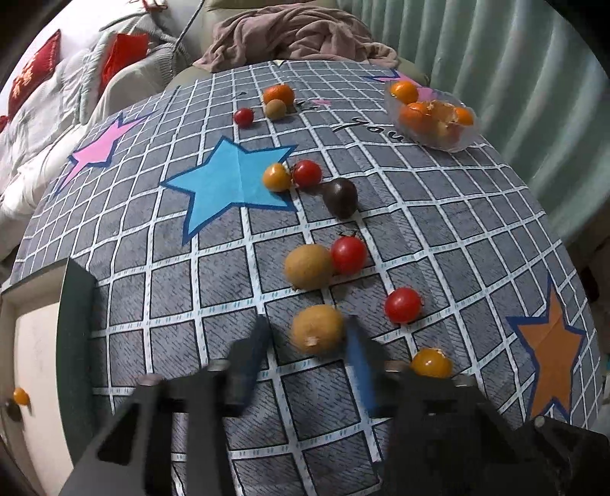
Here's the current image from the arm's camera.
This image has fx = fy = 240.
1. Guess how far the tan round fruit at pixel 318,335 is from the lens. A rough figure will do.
107 millimetres
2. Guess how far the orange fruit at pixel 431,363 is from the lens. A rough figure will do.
99 millimetres
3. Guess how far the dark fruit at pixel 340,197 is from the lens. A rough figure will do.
150 millimetres
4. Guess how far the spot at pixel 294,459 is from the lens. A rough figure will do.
90 millimetres
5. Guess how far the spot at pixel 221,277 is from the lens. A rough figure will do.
140 millimetres
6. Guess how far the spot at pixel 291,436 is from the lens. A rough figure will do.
97 millimetres
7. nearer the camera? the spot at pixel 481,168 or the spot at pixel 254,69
The spot at pixel 481,168
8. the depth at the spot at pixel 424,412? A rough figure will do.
54 millimetres
